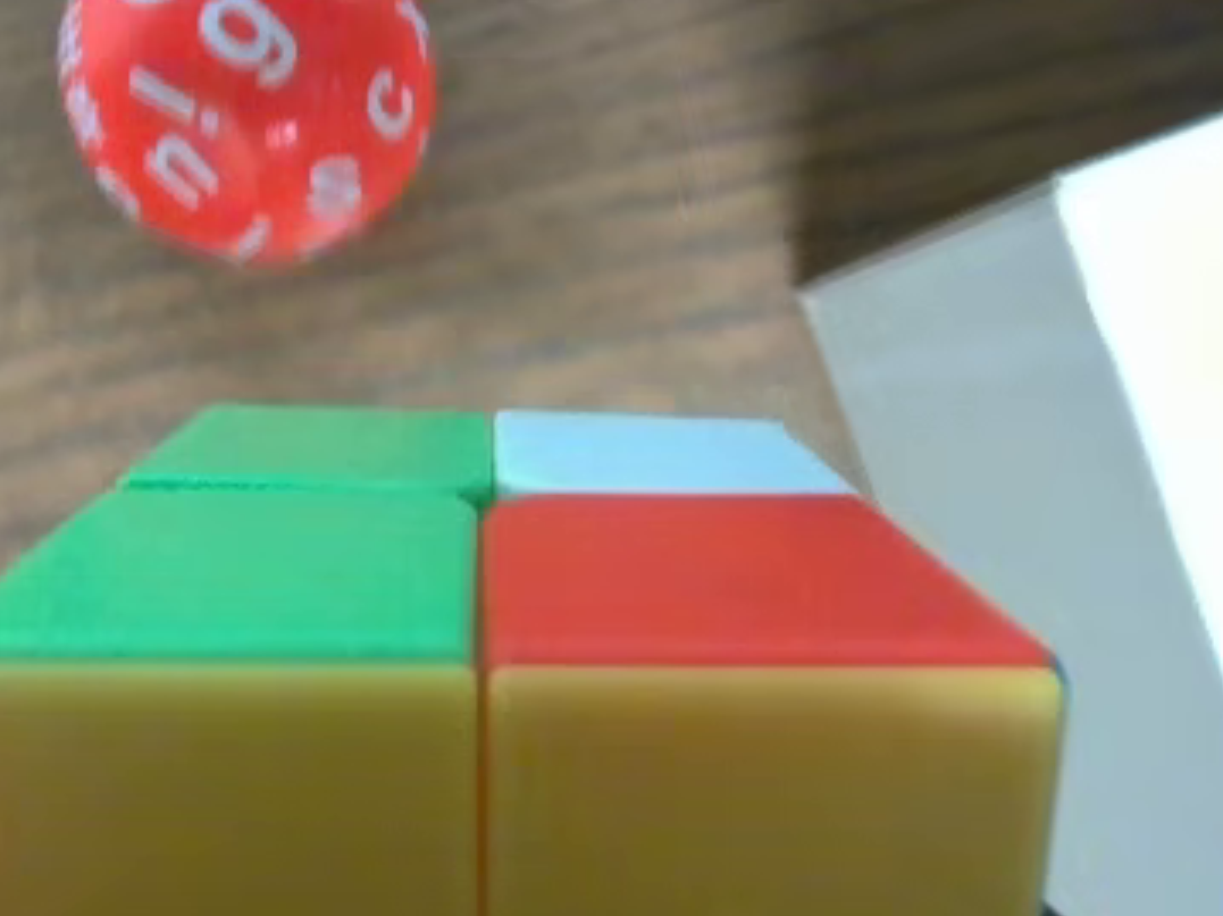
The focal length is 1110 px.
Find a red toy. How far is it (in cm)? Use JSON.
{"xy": [240, 45], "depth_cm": 16.4}
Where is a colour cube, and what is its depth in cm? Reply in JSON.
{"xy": [461, 709], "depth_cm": 5.4}
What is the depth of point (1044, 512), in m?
0.155
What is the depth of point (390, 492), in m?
0.083
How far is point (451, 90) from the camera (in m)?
0.228
